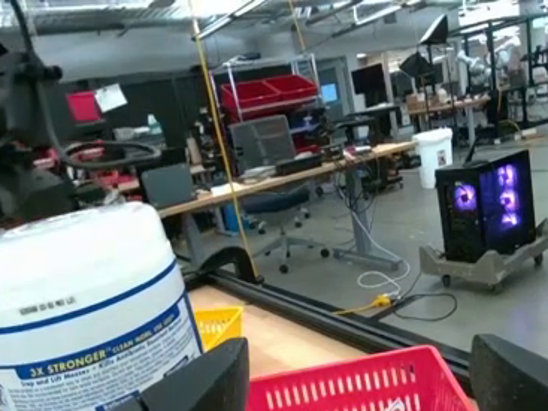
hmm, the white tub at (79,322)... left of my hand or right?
The white tub at (79,322)? left.
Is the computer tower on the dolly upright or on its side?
The computer tower is standing upright.
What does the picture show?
A robotics lab or workshop seen past dark gripper fingers, with a red basket and a white tub up close, and desks, a chair and a glowing computer tower behind.
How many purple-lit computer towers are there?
There is one computer tower with purple lights.
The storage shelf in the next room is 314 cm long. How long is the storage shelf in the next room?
314 cm.
